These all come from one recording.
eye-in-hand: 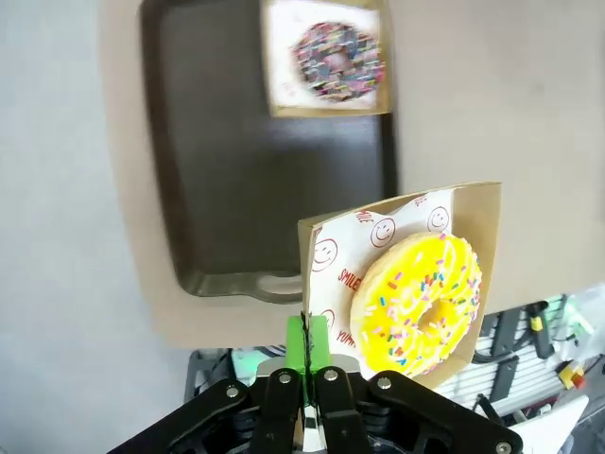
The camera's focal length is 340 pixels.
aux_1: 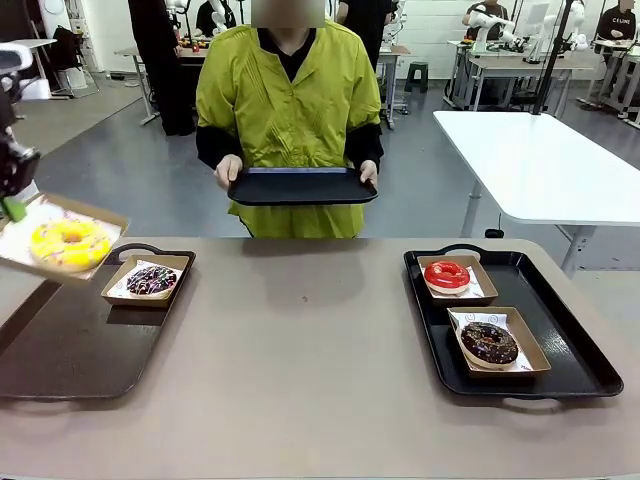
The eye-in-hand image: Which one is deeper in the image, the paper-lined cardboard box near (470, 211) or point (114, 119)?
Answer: Point (114, 119)
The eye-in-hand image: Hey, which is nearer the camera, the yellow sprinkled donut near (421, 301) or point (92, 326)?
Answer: The yellow sprinkled donut near (421, 301)
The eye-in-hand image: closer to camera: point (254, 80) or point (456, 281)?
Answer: Point (456, 281)
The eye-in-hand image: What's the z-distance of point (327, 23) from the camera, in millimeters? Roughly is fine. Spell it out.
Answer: Three hundred twenty-three millimetres
